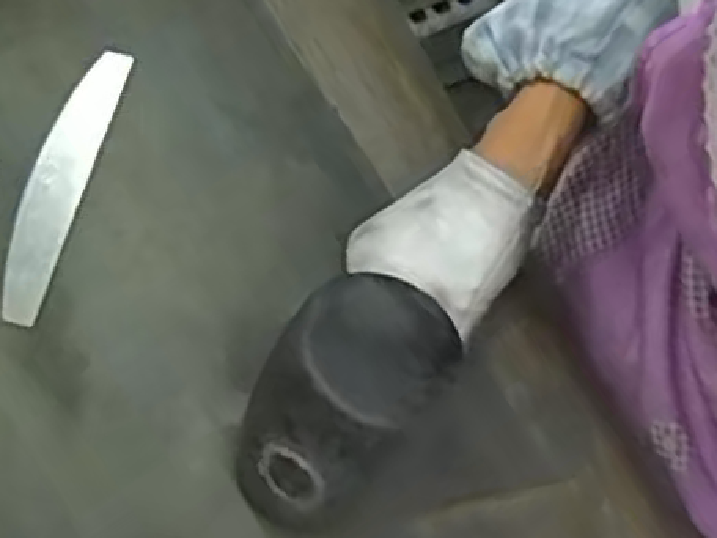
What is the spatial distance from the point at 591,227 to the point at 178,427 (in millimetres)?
241

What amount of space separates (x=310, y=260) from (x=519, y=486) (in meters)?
0.150

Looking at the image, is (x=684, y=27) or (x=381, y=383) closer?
(x=684, y=27)

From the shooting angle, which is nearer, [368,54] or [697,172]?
[697,172]

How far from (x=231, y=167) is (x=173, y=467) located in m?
0.157

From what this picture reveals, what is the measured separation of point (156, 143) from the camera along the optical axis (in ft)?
1.712

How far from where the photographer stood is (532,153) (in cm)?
42.7

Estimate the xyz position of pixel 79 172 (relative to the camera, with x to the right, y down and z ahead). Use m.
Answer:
(-0.145, -0.050, 0.509)

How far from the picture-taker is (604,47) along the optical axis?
420 millimetres

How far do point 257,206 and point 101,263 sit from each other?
0.083 meters

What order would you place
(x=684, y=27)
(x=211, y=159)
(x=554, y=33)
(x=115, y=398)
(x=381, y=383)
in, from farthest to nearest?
(x=211, y=159)
(x=115, y=398)
(x=554, y=33)
(x=381, y=383)
(x=684, y=27)

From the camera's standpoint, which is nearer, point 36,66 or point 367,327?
point 367,327

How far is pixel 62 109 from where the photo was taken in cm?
52.3

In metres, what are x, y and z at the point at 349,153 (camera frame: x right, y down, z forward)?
(-0.005, -0.062, 0.522)

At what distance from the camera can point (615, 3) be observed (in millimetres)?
419

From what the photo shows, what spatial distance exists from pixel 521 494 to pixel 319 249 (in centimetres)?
15.5

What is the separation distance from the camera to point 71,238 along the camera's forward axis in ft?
1.637

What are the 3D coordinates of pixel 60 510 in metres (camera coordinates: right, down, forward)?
(-0.135, 0.109, 0.452)

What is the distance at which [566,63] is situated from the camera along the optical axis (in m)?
0.423

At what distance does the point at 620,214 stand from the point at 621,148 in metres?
0.036

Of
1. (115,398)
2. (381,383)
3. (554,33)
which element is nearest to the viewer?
(381,383)

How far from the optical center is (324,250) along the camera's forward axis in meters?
0.503

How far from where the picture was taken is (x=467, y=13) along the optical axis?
129.2 centimetres
